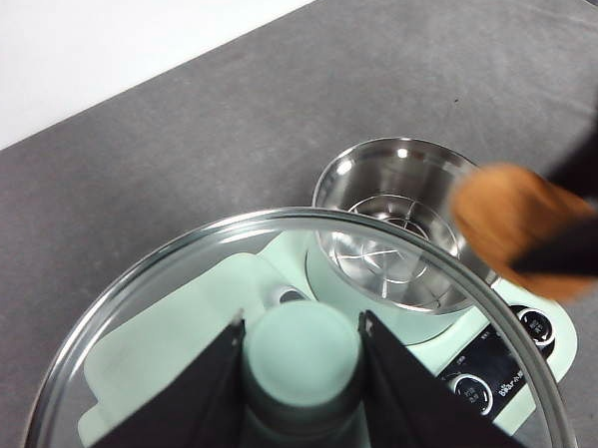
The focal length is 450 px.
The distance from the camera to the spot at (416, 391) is 8.2 centimetres.
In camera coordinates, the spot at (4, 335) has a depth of 42.7 centimetres.
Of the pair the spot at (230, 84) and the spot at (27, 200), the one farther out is the spot at (230, 84).
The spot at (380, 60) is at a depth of 65.9 centimetres.
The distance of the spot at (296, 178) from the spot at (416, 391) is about 46.6 centimetres.
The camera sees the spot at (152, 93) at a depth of 60.0 centimetres.
